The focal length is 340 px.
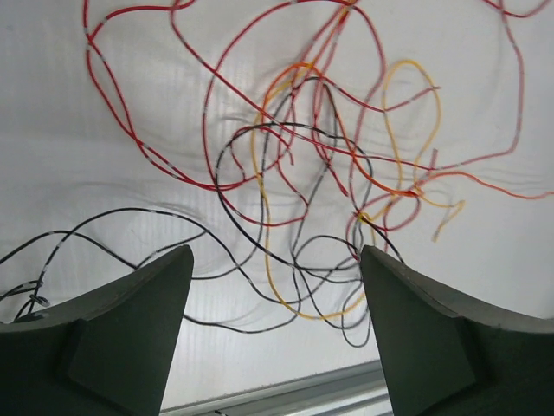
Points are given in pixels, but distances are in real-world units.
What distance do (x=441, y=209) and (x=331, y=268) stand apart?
0.352 feet

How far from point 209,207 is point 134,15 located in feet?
0.34

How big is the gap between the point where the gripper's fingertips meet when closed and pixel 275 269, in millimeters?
91

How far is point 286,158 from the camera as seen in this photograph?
20.8cm

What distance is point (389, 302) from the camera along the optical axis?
111mm

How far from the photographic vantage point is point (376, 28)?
0.644 feet

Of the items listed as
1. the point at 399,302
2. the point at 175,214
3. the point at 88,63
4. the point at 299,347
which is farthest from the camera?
the point at 299,347

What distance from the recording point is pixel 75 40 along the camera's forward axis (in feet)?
0.49

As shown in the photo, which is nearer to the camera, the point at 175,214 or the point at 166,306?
the point at 166,306

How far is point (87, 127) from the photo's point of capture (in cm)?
16.5

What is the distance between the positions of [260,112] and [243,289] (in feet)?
0.39

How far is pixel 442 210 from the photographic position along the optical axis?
27.4 cm

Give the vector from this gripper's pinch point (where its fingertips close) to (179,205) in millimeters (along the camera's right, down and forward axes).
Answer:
(-49, -23, 46)

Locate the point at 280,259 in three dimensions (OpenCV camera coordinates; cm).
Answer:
(0.9, 3.0, 23.6)

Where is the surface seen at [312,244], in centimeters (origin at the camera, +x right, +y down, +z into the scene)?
(3.2, 2.0, 24.0)

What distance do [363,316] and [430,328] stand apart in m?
0.22

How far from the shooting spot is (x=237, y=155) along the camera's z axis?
19.6cm

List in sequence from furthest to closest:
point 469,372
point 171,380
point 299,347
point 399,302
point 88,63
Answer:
point 299,347, point 171,380, point 88,63, point 399,302, point 469,372

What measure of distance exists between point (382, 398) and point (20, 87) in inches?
15.50

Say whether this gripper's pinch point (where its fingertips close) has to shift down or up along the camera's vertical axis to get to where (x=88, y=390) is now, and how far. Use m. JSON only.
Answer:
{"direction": "down", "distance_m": 0.020}

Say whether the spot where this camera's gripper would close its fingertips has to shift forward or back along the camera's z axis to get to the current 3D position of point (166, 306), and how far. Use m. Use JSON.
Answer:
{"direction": "back", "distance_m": 0.031}

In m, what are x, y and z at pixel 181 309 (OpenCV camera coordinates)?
(-0.034, 0.038, 0.137)

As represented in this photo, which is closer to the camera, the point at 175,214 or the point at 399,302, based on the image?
the point at 399,302

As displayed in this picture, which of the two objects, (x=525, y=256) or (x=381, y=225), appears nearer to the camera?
(x=381, y=225)

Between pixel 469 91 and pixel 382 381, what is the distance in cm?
28.1

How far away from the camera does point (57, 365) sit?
6.3cm

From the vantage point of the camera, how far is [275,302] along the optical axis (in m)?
0.25
